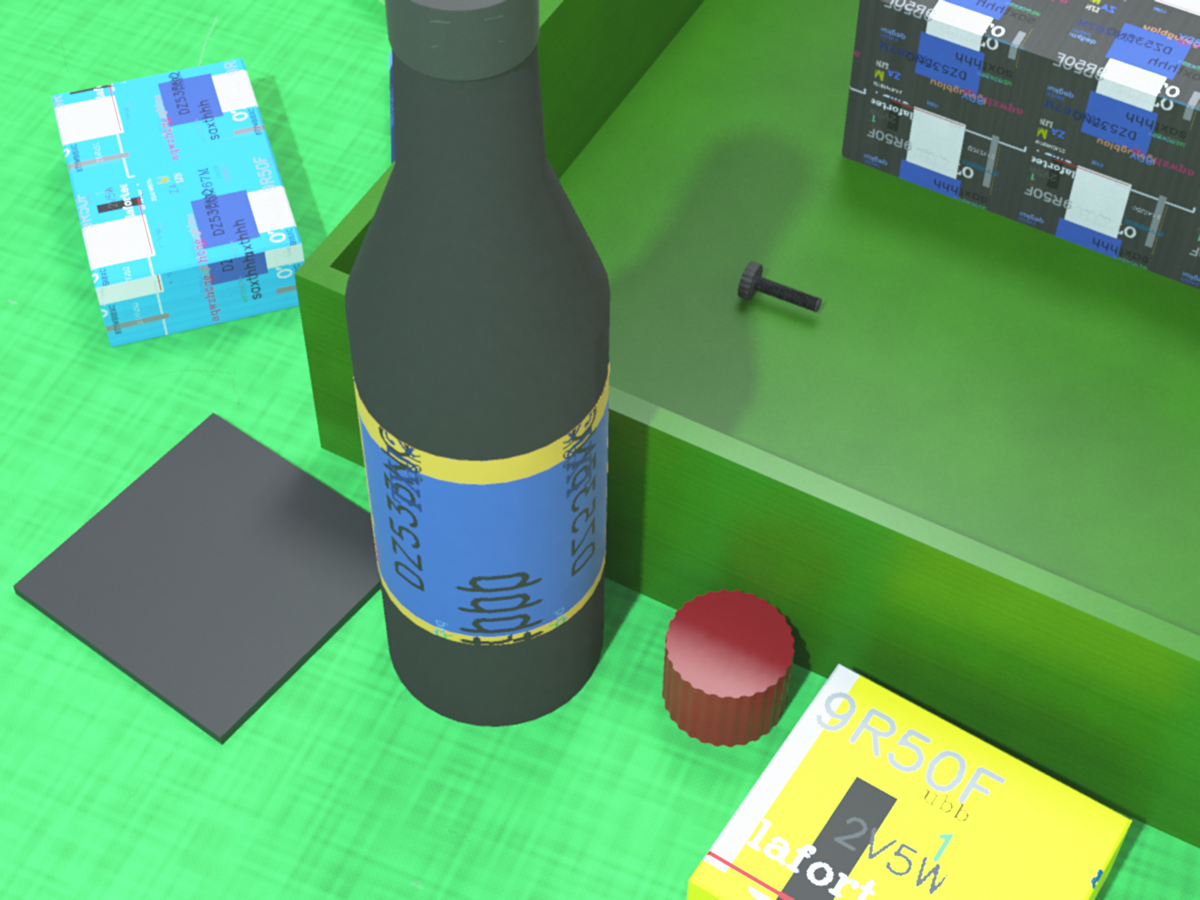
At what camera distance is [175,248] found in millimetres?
625

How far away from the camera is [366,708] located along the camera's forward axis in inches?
21.92

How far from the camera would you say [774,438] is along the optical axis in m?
0.61

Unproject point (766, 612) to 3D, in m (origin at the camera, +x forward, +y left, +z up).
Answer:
(0.548, -0.044, -0.043)

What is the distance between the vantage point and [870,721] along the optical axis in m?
0.52

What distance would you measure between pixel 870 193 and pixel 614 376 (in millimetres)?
117

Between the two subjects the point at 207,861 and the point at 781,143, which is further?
the point at 781,143

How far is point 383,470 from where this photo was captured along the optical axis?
484 mm

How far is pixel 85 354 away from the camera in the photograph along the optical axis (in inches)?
25.02

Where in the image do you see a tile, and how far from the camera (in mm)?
(211, 576), 579 mm

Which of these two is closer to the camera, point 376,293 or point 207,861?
point 376,293

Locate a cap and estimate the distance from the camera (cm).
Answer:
(727, 668), 53.7 cm

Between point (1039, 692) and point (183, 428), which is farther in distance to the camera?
point (183, 428)

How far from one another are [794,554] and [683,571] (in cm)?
4.2

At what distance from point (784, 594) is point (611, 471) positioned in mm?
56

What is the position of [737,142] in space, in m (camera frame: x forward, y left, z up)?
(0.694, -0.046, 0.104)

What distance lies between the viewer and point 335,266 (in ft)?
1.84

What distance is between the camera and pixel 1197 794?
51.7 centimetres

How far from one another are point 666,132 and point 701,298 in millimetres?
77
